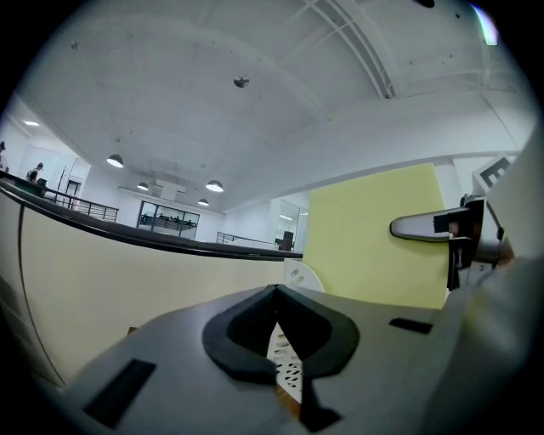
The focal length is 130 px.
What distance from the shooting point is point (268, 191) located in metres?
3.281

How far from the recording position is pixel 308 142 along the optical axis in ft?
7.944

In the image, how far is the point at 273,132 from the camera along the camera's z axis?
2.733 m

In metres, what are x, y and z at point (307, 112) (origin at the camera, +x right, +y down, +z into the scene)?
(0.670, -2.122, 2.091)

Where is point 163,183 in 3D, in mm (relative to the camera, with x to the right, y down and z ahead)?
(-4692, -1479, 4392)

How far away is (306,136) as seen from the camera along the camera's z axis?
8.129ft

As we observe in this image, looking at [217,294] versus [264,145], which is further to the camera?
[264,145]

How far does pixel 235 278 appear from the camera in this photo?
42.4 centimetres

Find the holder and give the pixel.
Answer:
(285, 365)

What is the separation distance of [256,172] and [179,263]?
4.127m

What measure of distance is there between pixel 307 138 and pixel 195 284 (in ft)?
9.865

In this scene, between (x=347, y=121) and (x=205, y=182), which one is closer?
(x=347, y=121)

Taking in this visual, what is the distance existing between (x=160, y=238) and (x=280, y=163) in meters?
3.175

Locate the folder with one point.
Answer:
(374, 238)

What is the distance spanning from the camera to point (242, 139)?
305.8cm

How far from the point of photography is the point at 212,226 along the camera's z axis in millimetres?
6149

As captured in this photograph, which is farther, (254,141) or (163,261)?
(254,141)

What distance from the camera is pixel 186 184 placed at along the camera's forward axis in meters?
5.323

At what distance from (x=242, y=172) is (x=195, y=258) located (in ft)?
15.539
